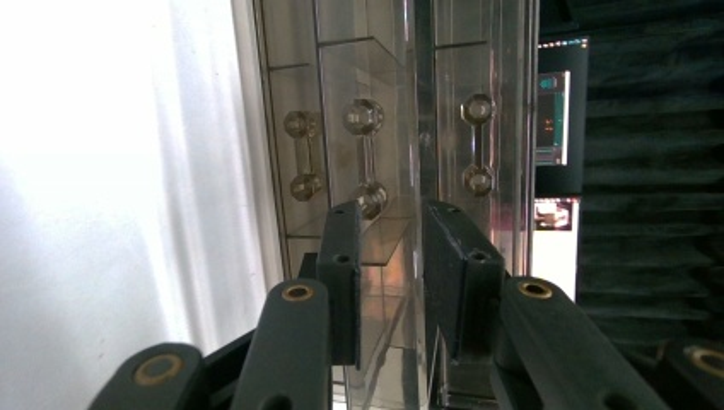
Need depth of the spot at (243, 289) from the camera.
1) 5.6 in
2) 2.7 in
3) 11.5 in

1

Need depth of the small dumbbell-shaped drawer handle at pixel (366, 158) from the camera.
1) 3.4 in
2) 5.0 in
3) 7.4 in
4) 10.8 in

2

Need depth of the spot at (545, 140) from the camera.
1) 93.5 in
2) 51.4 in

2

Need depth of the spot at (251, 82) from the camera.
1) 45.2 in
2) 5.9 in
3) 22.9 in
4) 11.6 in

2

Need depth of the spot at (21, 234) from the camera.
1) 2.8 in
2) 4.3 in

1

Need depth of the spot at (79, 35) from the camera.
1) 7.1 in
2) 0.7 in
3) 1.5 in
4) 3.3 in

4

